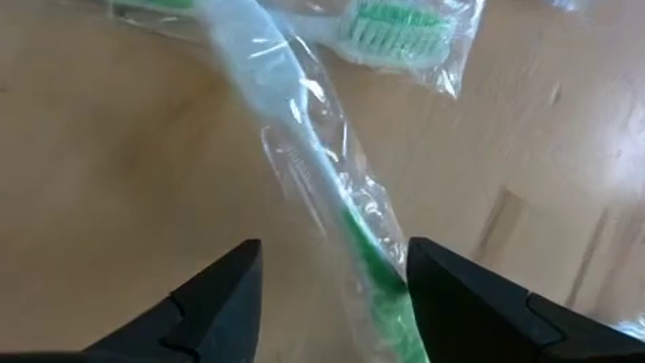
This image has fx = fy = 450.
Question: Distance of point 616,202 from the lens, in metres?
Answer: 0.159

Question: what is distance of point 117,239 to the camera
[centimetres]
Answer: 10.4

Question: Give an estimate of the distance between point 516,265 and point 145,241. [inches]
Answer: 4.4

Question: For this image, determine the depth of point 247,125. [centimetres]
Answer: 11.3

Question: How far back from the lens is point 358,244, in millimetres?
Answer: 113

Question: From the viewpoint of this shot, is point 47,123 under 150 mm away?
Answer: yep

